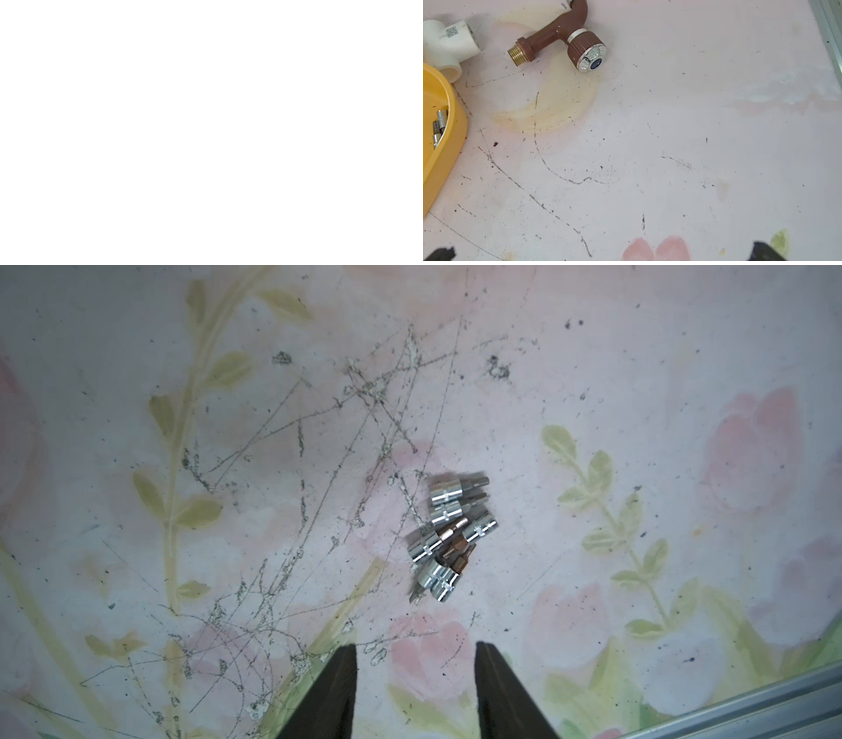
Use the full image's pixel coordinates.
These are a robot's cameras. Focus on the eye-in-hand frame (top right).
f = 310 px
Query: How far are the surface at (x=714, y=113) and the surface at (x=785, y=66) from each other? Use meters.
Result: 0.106 m
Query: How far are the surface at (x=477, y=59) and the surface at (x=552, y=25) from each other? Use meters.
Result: 0.094 m
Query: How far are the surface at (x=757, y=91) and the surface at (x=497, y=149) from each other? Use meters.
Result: 0.292 m
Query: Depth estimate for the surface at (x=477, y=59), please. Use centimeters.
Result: 33.0 cm
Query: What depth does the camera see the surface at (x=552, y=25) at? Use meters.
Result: 0.327 m
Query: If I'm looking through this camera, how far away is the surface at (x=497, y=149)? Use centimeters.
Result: 31.6 cm
